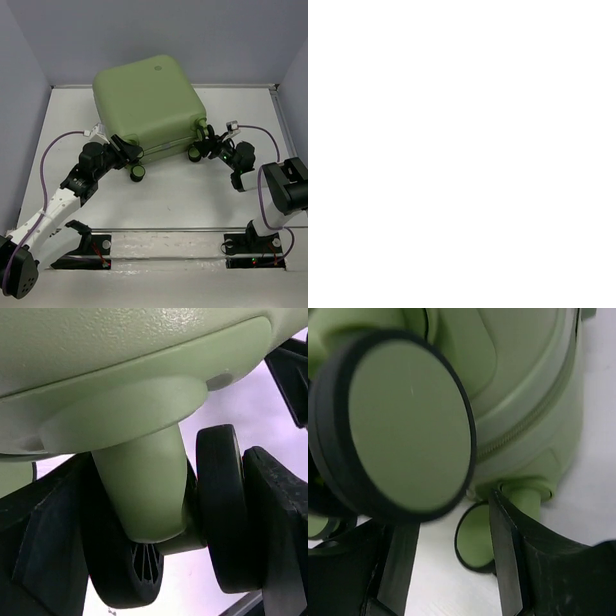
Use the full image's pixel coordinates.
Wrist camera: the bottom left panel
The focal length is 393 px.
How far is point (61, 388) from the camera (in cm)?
8.3
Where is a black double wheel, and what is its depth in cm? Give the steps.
Location: (224, 513)
Opposite edges: (208, 428), (242, 592)
Apparent size = sqrt((242 - 208)^2 + (592 - 428)^2) = 167 px
True size: about 5.1 cm
Distance = focal length * true size / apparent size = 393 * 5.1 / 167 = 12.0 cm
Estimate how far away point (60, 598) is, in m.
0.10
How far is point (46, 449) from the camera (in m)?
0.10
